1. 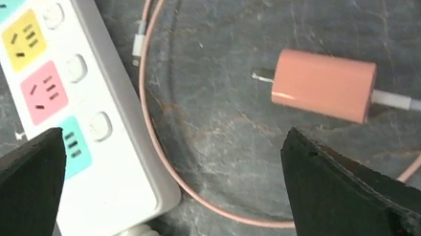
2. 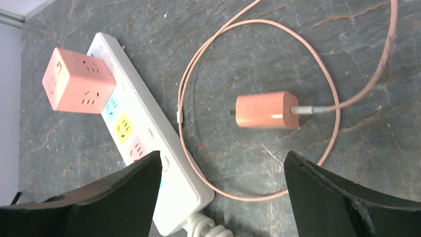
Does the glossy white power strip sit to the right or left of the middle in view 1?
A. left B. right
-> A. left
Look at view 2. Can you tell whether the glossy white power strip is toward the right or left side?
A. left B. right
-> A. left
